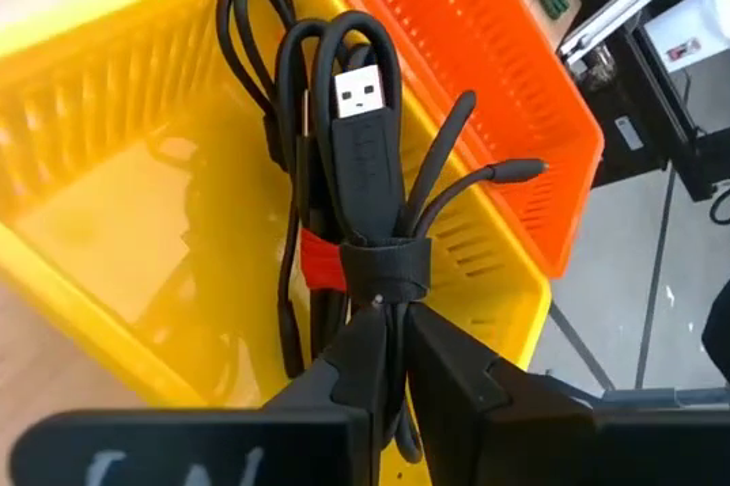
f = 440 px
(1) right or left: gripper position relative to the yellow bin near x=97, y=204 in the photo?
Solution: right
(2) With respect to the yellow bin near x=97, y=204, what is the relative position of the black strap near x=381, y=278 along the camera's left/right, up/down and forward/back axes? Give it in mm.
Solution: right: 87, then down: 21, then back: 41
